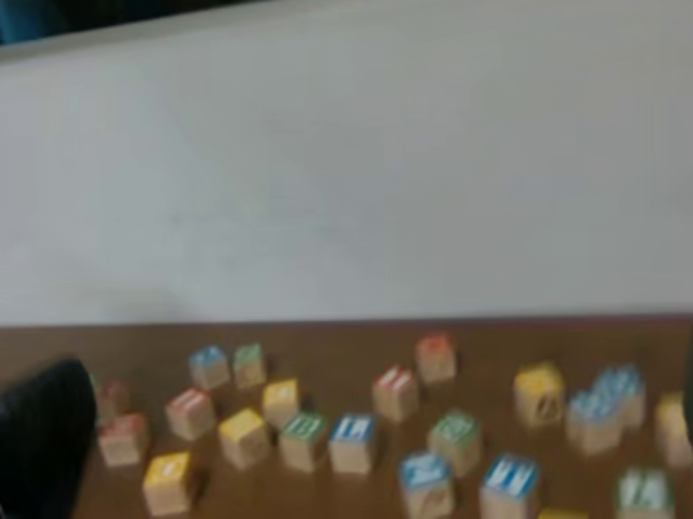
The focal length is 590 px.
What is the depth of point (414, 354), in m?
0.618
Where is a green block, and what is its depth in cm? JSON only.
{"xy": [305, 427], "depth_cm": 48.6}
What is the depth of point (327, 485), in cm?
46.1
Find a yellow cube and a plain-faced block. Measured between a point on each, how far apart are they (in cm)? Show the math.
Yellow cube: pixel (539, 389), depth ≈ 48.6 cm
Plain-faced block: pixel (427, 481), depth ≈ 40.9 cm
Offset across the image ≈ 10.7 cm
Depth offset = 48.6 − 40.9 = 7.7 cm
Straight-line distance = √(offset across the image² + depth offset²) = √(10.7² + 7.7²) = 13.2 cm
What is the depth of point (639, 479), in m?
0.379
